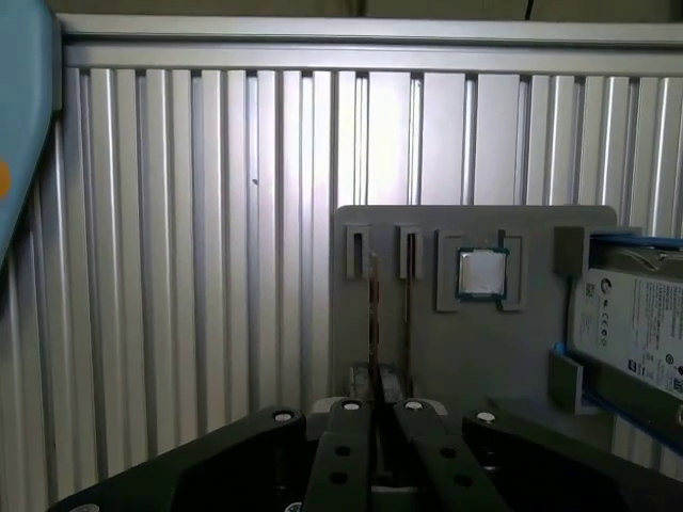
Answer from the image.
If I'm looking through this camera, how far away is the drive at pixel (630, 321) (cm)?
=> 24.1 cm.
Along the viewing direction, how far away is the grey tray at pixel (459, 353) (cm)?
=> 31.0 cm.
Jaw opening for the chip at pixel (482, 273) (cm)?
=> 3.2 cm.
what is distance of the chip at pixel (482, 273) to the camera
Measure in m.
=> 0.293 m.
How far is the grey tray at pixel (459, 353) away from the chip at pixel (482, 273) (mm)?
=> 63 mm.
